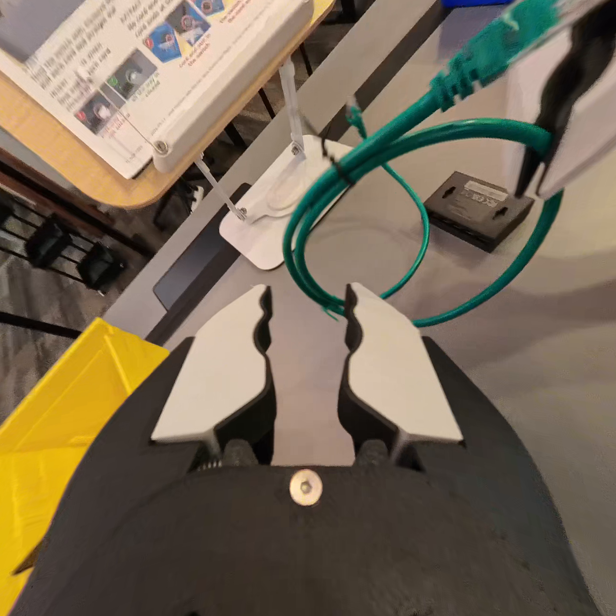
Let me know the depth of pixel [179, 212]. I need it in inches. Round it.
Roughly 74 in from the viewpoint.
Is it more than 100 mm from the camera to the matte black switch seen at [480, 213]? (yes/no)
Yes
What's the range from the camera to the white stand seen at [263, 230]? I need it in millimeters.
Its depth is about 395 mm.
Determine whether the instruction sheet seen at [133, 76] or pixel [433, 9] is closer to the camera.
Going with the instruction sheet seen at [133, 76].
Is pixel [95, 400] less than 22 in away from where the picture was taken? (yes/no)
Yes
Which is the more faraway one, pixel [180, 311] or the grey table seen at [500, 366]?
Pixel [180, 311], it's more distant.
